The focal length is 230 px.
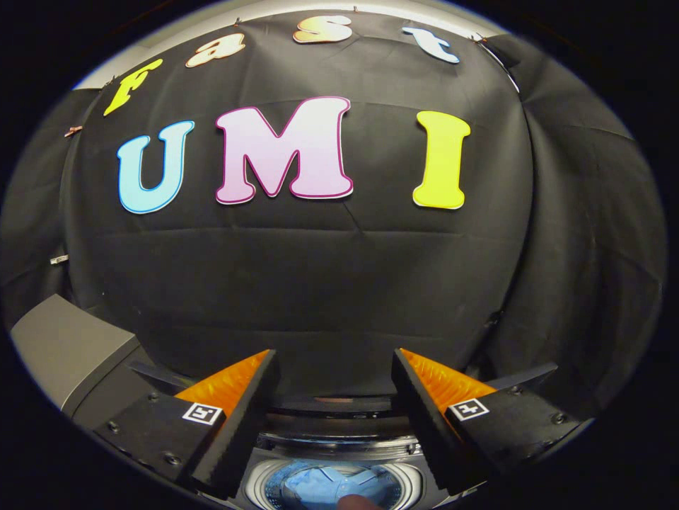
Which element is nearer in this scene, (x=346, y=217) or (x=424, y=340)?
(x=346, y=217)

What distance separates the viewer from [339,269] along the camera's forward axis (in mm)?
574

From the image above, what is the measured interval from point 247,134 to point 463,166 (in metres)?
0.55

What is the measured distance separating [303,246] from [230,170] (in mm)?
291

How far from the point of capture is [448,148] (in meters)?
0.48

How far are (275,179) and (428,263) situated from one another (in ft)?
1.48

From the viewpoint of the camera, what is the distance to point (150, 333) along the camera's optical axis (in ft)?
2.05

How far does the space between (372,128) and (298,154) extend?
0.19 metres

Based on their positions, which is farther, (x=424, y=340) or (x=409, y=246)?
(x=424, y=340)

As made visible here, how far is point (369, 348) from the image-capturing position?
2.115ft

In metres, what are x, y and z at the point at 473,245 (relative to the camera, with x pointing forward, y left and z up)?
(0.560, -0.367, 0.034)

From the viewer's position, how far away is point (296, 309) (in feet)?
1.98

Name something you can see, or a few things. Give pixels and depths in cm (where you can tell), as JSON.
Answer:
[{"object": "washing machine drum", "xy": [274, 478]}, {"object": "black cloth wall", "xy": [330, 283], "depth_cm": 58.4}]

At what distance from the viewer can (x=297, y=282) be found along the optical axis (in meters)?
0.58

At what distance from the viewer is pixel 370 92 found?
1.440ft

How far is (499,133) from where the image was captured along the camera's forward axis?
459mm

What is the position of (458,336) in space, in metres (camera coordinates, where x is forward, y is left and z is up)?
(0.651, -0.397, -0.305)
